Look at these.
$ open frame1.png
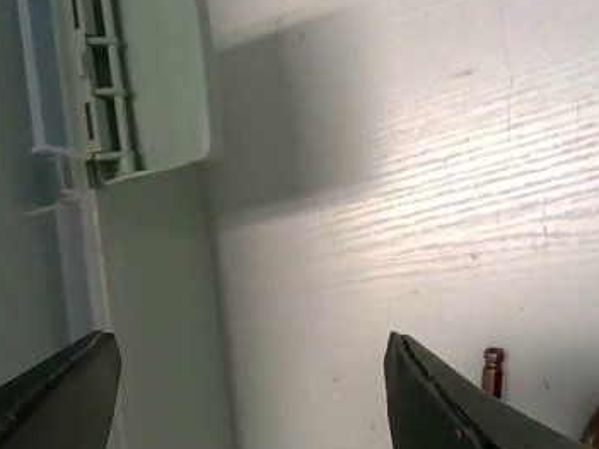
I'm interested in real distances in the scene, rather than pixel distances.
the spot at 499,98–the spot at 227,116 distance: 13 cm
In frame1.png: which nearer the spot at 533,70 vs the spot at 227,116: The spot at 533,70
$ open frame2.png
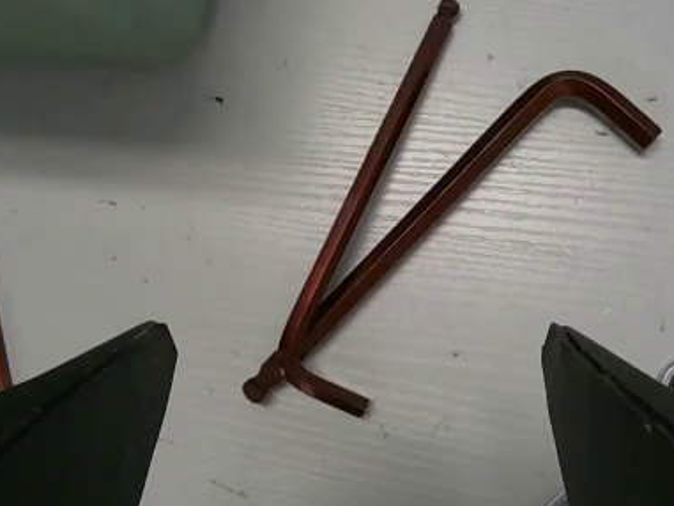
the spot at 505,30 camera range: 26 cm
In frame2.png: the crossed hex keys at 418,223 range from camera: 26 cm
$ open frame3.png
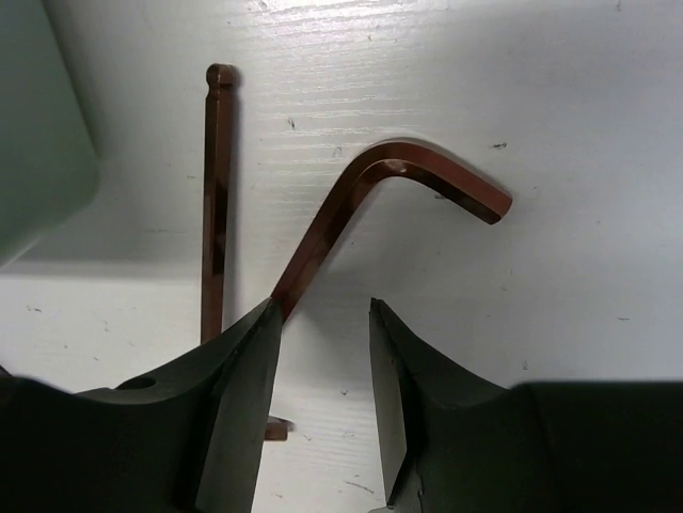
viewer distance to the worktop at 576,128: 11 cm
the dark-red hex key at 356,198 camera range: 14 cm
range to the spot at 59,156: 13 cm
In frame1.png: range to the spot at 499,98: 30 cm
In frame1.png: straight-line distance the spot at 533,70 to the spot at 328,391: 17 cm
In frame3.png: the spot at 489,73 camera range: 11 cm
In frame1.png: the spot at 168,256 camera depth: 31 cm
